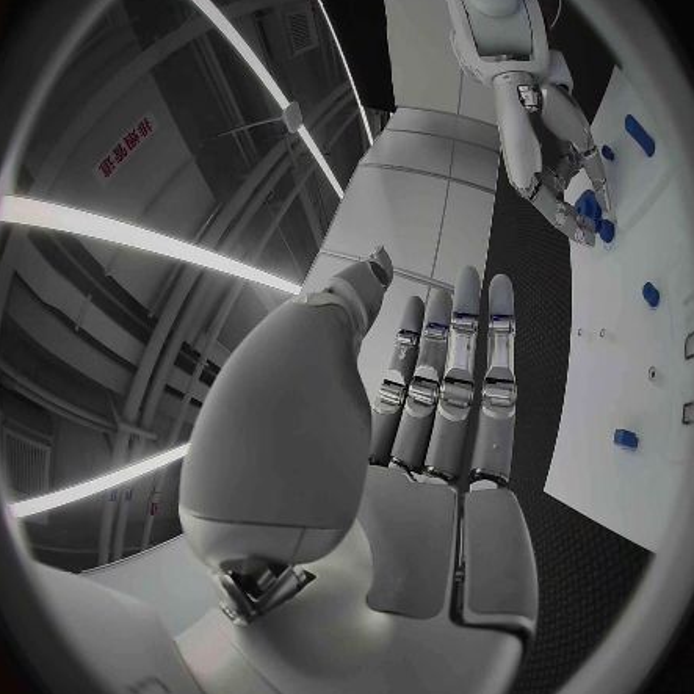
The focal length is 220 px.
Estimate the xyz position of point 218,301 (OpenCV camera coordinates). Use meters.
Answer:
(-1.376, -0.387, 2.031)

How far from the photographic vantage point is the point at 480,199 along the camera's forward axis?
125.5 centimetres

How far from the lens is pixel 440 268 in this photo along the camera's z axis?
3.813ft

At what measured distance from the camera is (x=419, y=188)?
1410 mm

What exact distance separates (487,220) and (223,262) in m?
1.821

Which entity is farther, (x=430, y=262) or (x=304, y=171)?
(x=304, y=171)

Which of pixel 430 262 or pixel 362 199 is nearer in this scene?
pixel 430 262

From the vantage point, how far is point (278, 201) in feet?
6.839

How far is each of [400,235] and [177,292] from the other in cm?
175.3

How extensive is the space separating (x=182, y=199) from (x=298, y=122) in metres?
1.152

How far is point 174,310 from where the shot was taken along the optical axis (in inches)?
55.57

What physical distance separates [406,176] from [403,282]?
2.902ft

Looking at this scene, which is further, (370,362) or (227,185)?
(227,185)

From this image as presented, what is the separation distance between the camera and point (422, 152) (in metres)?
1.575

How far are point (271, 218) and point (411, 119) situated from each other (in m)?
1.851

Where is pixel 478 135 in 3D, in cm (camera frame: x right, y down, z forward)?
(136.1, -174.4, 153.7)

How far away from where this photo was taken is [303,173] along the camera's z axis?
2092mm

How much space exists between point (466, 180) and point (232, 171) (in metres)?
2.222

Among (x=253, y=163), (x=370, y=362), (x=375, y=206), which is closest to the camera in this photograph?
(x=370, y=362)

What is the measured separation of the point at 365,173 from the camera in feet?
5.355

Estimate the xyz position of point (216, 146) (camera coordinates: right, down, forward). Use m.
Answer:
(-1.278, -1.568, 1.509)

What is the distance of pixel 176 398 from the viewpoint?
1805 mm

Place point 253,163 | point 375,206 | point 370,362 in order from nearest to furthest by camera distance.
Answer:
point 370,362
point 375,206
point 253,163
